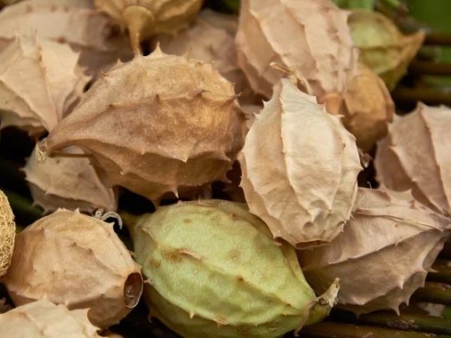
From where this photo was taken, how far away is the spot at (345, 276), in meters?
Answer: 0.317 m
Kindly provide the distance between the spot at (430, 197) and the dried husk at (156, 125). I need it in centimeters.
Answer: 8.4 cm
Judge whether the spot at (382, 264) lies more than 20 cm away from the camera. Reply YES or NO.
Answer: YES
